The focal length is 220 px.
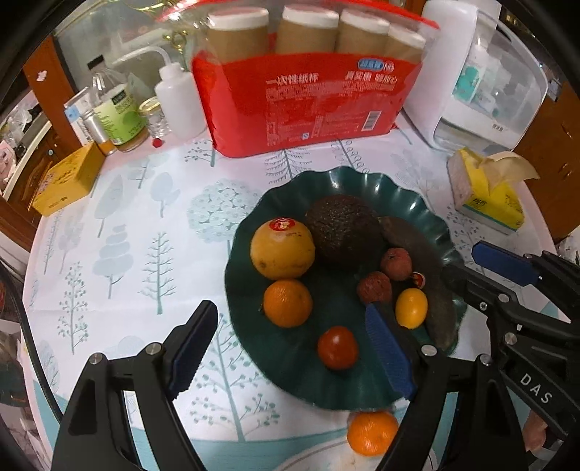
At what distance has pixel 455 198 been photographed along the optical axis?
253 mm

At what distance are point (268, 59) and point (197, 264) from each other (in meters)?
0.213

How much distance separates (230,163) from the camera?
277 mm

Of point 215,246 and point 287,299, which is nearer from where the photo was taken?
point 287,299

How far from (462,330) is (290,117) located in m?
0.318

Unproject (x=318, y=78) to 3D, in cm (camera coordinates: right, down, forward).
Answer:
(3.0, -17.3, 18.2)

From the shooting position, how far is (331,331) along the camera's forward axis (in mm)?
166

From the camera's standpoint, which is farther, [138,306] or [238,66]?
[138,306]

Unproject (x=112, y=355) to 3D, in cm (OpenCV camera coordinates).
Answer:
(-19.7, 12.3, 16.7)

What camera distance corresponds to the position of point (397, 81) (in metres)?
0.199

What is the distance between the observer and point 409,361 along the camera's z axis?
0.065 meters

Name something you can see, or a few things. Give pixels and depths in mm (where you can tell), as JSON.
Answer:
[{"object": "mandarin", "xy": [288, 302], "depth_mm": 164}, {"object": "dark green scalloped plate", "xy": [362, 180], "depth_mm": 236}, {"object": "yellow box", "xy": [65, 180]}, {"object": "red sticker", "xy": [282, 225], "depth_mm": 172}, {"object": "avocado", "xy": [343, 230], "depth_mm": 166}, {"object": "red tomato", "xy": [338, 346], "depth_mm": 157}]

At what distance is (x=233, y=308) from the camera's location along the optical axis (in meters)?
0.173

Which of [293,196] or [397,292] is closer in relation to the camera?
[397,292]

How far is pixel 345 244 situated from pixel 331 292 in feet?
0.175

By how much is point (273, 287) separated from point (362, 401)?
0.122 meters

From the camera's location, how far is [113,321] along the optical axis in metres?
0.184

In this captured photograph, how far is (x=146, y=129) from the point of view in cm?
30.4
